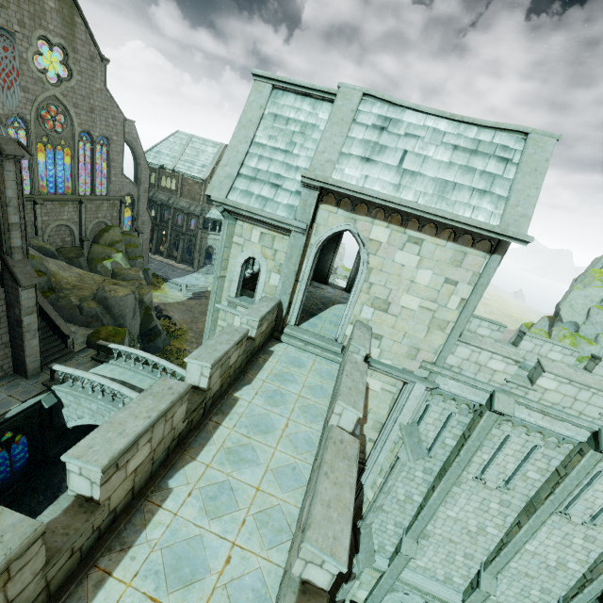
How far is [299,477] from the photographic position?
21.4 feet

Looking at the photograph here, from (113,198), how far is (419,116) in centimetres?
4036

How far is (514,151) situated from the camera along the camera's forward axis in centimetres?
888

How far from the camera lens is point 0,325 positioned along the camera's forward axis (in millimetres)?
16172

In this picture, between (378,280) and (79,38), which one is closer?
(378,280)

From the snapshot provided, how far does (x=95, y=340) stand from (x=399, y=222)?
21727 mm

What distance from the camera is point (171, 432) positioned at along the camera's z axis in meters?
5.77

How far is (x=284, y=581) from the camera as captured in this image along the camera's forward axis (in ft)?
14.1

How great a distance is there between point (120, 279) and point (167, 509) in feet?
97.1

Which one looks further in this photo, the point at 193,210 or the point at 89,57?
the point at 193,210

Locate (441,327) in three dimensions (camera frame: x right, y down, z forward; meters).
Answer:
(4.86, 0.90, 10.47)

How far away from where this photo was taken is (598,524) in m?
11.5

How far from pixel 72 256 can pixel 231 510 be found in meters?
36.7

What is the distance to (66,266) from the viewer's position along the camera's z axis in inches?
1129

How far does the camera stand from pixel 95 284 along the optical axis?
90.1ft

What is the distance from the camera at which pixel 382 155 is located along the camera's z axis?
9258mm

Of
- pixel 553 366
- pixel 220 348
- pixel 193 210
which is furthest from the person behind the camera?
pixel 193 210

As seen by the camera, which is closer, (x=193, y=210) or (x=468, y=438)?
(x=468, y=438)

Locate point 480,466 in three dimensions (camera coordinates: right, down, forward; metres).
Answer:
(7.12, 6.56, 11.95)

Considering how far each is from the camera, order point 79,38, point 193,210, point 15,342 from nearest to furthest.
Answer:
point 15,342 → point 79,38 → point 193,210

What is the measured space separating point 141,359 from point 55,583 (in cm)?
1712

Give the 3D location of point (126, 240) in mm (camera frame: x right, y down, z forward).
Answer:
(-23097, -8031, 39844)

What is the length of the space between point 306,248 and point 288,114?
4.93 m
